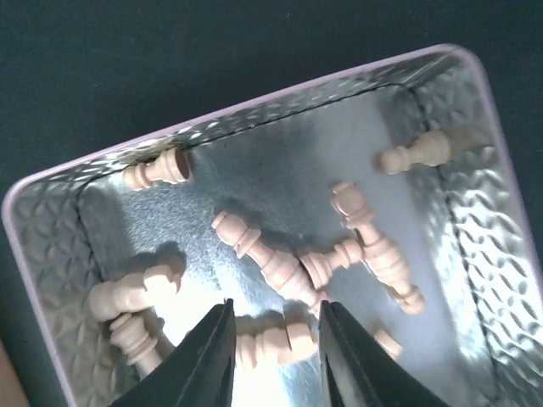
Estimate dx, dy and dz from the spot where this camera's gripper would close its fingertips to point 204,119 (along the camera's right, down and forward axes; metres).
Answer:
(-0.024, -0.062, 0.016)

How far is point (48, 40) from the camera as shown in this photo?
0.15m

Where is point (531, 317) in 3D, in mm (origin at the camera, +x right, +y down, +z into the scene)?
(102, 44, 127)

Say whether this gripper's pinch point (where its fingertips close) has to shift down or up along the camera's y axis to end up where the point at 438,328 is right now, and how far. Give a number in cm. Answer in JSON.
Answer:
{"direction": "down", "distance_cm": 2.9}

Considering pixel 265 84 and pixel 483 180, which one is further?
pixel 265 84

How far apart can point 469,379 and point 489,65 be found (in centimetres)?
15.7

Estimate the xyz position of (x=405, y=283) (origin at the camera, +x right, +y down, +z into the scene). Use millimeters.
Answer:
(62, 36, 149)

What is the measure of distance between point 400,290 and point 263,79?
11.7 centimetres

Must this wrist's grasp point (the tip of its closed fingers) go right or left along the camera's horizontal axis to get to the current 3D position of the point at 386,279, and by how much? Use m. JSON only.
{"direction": "right", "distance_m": 0.050}

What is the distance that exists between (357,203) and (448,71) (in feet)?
0.20

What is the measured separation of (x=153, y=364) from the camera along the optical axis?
148 mm

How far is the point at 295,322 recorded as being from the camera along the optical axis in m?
0.16

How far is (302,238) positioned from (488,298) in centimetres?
8.9

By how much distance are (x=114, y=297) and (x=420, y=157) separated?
0.483 feet

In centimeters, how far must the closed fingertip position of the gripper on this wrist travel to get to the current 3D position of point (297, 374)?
8.6

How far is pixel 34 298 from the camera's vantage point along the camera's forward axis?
0.11 metres

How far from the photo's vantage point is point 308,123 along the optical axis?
0.514 feet

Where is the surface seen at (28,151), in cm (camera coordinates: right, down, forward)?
(-11.5, -2.6, 15.8)

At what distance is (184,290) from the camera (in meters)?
0.16

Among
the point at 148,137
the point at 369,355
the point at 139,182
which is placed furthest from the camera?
the point at 139,182

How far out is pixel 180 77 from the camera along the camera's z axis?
15.7 centimetres

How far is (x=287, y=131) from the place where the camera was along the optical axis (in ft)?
0.51

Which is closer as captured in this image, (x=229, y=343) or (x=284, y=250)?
(x=229, y=343)

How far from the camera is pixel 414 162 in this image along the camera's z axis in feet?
0.49

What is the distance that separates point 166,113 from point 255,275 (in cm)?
8.9

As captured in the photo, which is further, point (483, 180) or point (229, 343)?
point (483, 180)

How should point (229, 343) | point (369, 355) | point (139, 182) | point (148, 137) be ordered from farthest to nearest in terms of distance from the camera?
point (139, 182)
point (148, 137)
point (229, 343)
point (369, 355)
